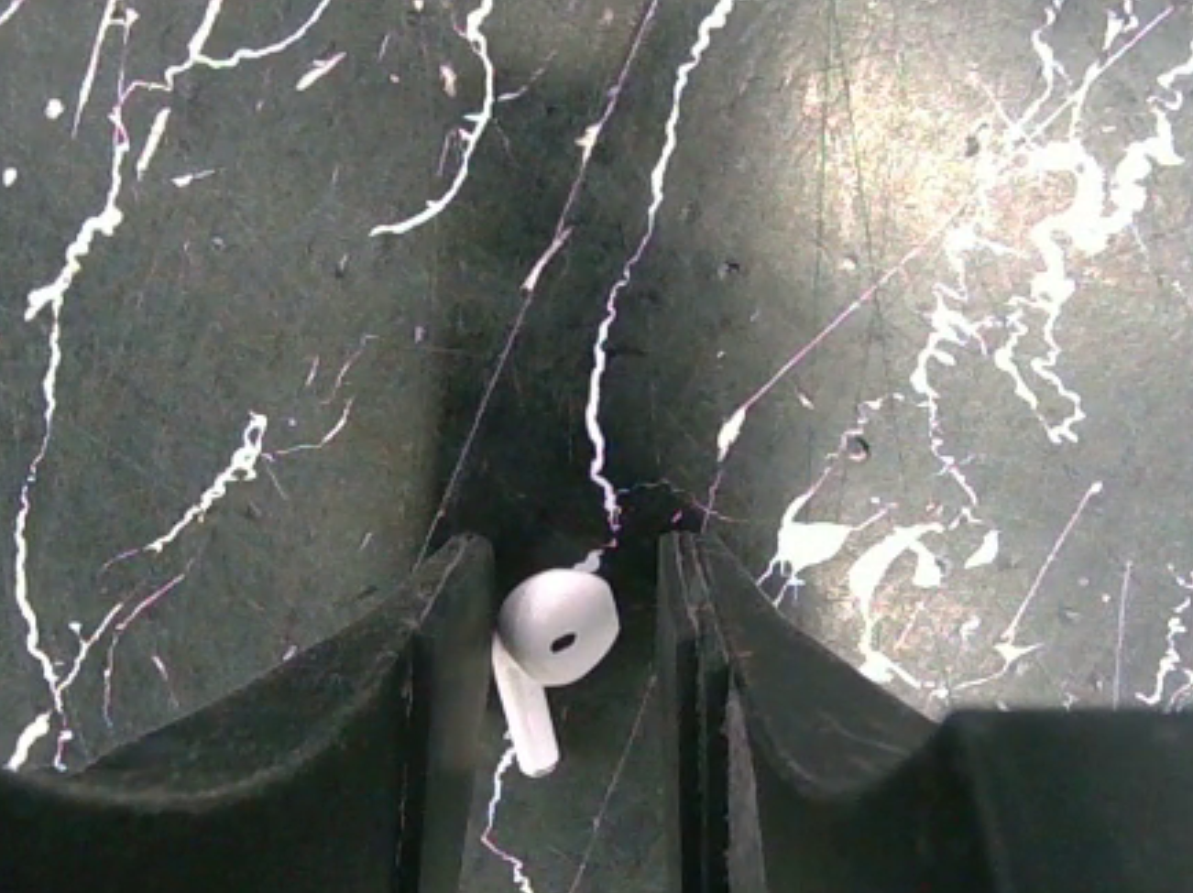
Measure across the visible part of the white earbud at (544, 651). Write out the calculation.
Real span ≈ 2.6 cm
Edge pixels: (508, 728), (583, 572)
Span in the image = √((583 - 508)² + (728 - 572)²) = 173 px
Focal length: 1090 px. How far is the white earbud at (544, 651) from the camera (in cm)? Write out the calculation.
Distance from the camera = focal length × real span / span in the image = 1090 × 2.6 / 173 = 16.4 cm
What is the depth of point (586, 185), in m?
0.139
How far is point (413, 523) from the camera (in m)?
0.153
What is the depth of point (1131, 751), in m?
0.034
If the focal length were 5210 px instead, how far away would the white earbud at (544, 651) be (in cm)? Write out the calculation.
Distance from the camera = focal length × real span / span in the image = 5210 × 2.6 / 173 = 78.3 cm
